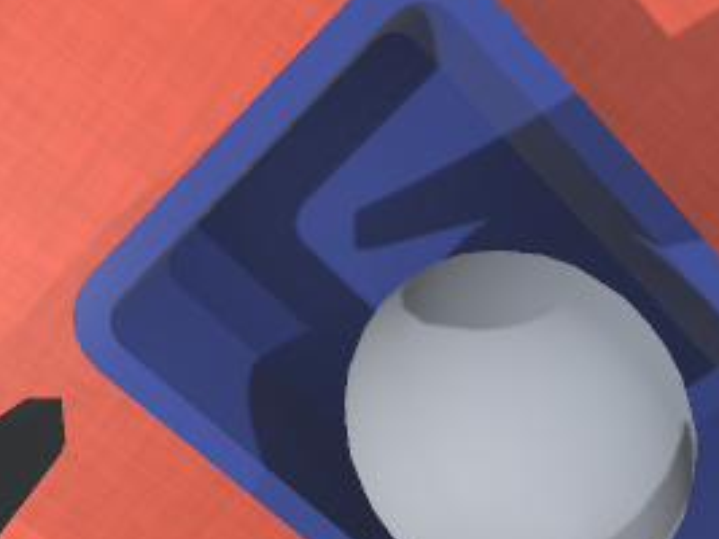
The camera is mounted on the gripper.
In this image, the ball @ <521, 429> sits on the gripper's right.
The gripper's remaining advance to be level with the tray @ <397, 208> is 6 centimeters.
